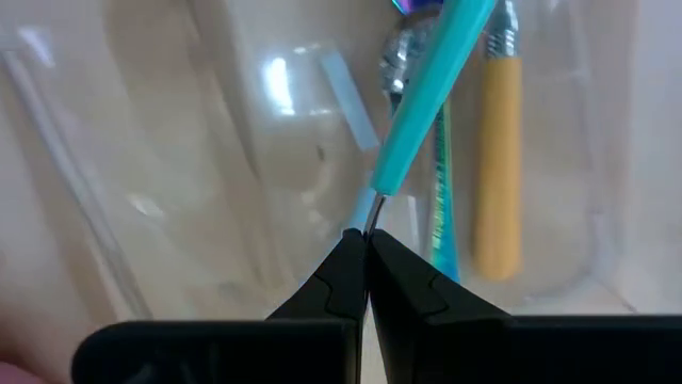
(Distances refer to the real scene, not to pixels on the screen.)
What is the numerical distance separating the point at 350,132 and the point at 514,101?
6.8 cm

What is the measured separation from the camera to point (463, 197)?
0.158 meters

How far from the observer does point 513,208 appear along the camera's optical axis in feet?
0.492

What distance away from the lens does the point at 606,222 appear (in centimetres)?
15.9

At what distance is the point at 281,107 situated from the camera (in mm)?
156

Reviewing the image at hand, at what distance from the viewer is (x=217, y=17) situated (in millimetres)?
147

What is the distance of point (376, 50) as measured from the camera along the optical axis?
0.478 feet

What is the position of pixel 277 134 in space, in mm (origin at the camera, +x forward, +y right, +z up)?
(159, -28, 25)

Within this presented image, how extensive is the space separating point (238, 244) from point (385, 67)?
0.360ft

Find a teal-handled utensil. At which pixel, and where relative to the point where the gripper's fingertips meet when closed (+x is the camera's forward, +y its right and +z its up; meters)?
(427,96), offset (-0.024, 0.011, 0.042)

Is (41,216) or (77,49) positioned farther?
(41,216)

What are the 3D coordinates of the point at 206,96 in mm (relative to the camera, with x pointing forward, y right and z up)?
(157, -60, 42)

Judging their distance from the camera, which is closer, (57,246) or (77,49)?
(77,49)

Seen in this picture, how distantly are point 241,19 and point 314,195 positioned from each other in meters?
0.083

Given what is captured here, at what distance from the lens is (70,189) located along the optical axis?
0.174 m

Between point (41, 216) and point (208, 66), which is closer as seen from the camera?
point (208, 66)

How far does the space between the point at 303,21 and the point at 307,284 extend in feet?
0.383

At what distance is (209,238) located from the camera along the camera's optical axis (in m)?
0.176
